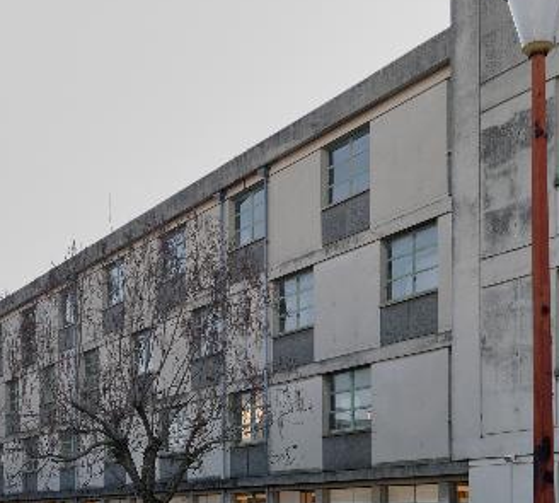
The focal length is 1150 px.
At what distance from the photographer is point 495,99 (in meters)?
20.8

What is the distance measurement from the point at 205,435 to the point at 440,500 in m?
5.43

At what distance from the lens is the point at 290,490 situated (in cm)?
2883

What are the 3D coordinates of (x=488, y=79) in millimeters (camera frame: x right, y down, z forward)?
(3698, -3059, 20993)

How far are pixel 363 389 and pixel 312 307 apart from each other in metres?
3.00

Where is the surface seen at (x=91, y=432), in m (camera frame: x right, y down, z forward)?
(-4.13, 3.97, 24.87)

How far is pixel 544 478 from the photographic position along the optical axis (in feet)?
24.7

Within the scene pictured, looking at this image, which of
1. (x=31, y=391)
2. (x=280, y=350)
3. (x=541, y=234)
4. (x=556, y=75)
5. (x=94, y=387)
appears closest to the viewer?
(x=541, y=234)

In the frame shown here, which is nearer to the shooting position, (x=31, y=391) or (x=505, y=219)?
(x=505, y=219)

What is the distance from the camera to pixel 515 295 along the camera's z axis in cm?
1977

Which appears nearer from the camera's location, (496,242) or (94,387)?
(496,242)

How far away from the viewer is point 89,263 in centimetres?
2944

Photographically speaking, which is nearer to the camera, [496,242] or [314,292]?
[496,242]

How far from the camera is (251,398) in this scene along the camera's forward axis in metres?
30.2

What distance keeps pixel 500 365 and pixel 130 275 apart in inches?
373

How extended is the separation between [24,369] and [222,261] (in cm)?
590

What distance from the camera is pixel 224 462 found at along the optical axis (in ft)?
103

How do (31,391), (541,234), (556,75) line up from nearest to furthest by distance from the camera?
(541,234) < (556,75) < (31,391)

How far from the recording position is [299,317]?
29425mm

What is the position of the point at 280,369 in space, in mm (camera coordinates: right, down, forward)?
(10, 3037, 29606)

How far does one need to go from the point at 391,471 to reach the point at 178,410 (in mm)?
4842

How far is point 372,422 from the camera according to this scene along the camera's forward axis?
1020 inches

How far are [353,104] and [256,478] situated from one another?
9869mm
